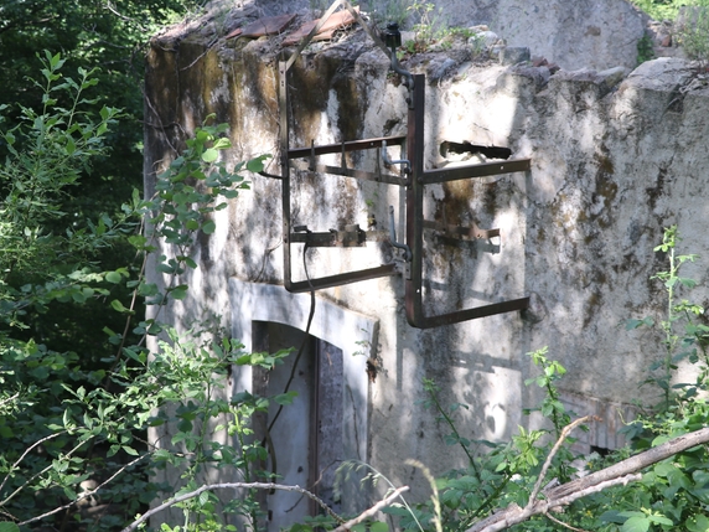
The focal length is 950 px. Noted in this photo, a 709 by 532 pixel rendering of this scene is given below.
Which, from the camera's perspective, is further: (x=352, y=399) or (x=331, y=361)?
(x=331, y=361)

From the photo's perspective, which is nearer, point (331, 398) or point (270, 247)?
point (270, 247)

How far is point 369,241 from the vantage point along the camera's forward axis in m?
4.57

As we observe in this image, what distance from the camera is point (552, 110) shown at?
3771 mm

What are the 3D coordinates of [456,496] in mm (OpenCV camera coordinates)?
(303, 683, 2843)

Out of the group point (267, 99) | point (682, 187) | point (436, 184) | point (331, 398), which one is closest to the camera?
point (682, 187)

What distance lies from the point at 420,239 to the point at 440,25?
1.70m

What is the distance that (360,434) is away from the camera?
4794mm

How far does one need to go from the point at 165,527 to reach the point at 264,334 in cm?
288

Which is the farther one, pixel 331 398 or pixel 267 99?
pixel 331 398

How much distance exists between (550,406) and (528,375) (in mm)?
1011

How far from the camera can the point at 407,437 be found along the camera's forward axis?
4.47 meters

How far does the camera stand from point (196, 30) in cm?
583

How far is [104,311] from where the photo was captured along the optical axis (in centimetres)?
903

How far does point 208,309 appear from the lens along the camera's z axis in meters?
5.57

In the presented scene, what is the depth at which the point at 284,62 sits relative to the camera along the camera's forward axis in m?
4.56

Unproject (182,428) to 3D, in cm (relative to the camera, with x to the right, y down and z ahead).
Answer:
(-61, 58, 341)

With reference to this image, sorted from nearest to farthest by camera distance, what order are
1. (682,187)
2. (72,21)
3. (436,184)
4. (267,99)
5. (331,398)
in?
(682,187) → (436,184) → (267,99) → (331,398) → (72,21)

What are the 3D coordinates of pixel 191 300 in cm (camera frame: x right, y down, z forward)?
(-103, 22, 602)

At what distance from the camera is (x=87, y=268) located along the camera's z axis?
3.78 metres

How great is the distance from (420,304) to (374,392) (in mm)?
876

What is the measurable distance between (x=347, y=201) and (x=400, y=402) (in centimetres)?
103

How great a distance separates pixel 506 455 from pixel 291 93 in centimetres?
257
